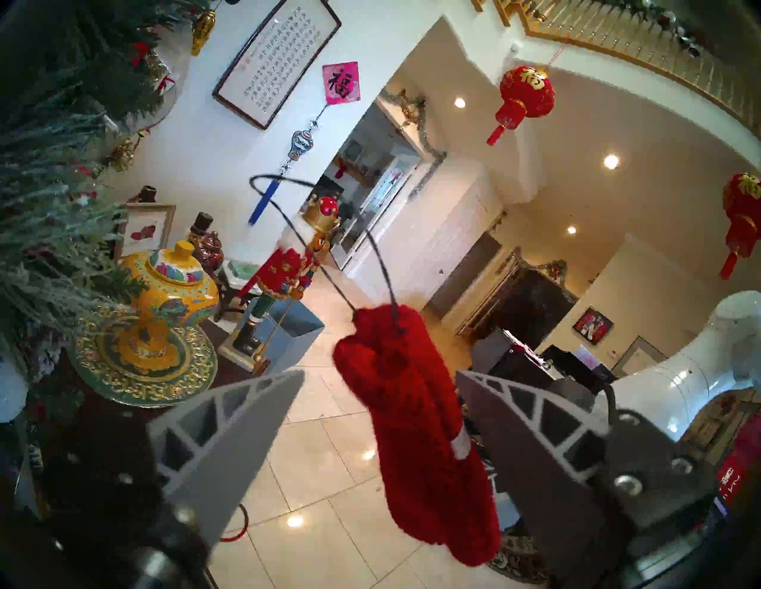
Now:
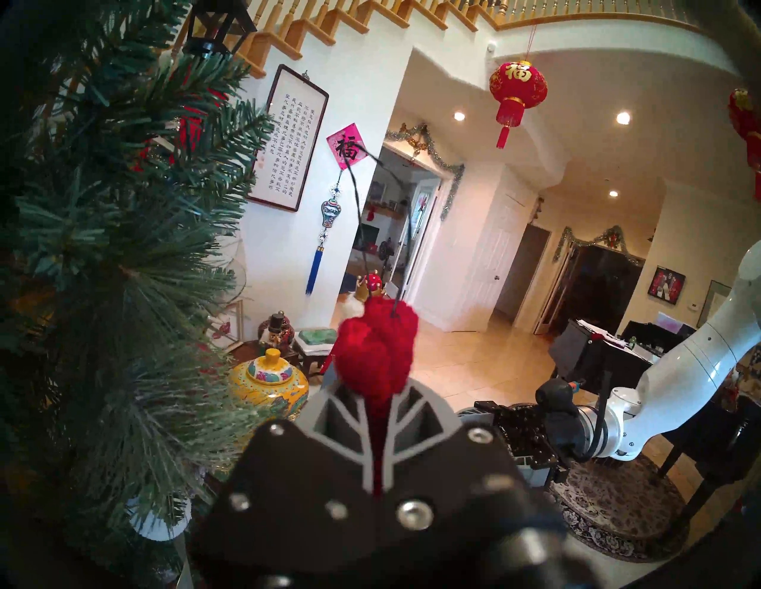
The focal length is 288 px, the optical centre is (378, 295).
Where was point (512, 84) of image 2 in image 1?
[522, 87]
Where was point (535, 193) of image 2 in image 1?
[502, 204]
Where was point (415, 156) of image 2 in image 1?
[404, 126]
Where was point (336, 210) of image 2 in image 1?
[307, 144]
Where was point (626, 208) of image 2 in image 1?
[578, 247]
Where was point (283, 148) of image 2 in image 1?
[274, 58]
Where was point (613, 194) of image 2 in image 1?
[571, 230]
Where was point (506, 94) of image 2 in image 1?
[513, 95]
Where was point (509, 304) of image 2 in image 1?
[444, 300]
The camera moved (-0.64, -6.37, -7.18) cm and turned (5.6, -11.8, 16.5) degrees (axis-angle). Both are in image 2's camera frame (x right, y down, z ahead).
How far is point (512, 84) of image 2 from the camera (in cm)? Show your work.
Match in image 1: (522, 87)
Lens distortion: too large to triangulate
Estimated depth ≈ 168.7 cm
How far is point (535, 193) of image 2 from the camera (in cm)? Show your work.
Match in image 1: (502, 204)
Lens distortion: small
Without the rotation = (502, 204) rotated by (-5.6, 11.8, -16.5) degrees = (543, 184)
Parallax in y = 184 − 193 = -9 px, too small to triangulate
Estimated depth ≈ 399.5 cm
